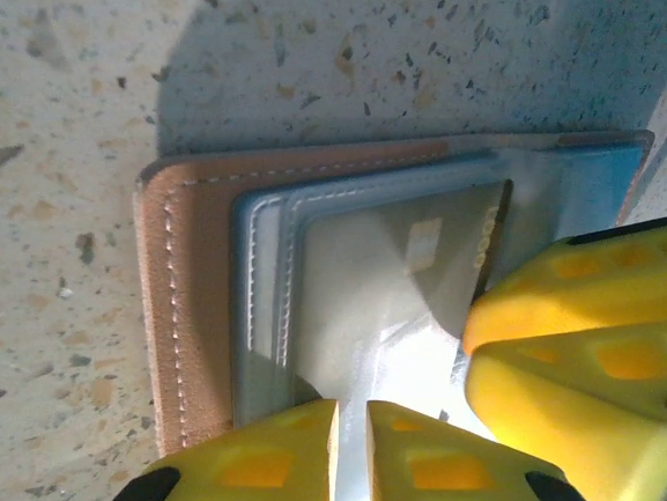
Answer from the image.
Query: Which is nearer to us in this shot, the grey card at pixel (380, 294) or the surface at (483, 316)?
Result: the grey card at pixel (380, 294)
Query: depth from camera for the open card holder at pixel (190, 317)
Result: 2.6 inches
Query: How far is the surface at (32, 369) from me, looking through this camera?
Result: 2.5 inches
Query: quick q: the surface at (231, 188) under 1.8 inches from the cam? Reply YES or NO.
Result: NO
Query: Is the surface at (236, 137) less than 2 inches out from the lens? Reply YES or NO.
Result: NO
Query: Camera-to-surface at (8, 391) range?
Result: 2.4 inches
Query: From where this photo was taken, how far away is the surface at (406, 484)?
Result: 2.3 inches
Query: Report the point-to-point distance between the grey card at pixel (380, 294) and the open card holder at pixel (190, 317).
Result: 1.4 inches
